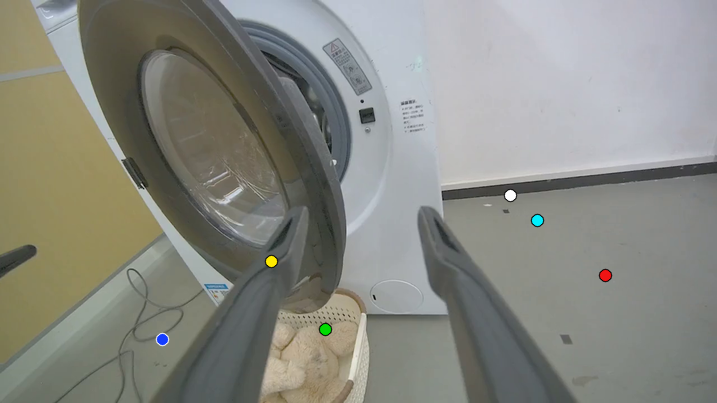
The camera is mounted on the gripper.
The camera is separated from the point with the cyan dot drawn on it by 0.829 metres.
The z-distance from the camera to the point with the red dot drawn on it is 0.618 metres.
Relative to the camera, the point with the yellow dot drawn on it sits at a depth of 0.082 metres.
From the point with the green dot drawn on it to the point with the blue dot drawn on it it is 0.540 metres.
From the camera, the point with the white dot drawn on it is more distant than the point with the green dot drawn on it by 0.414 metres.
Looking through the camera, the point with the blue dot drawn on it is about 0.753 metres away.
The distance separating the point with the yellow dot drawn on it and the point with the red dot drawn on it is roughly 0.827 metres.
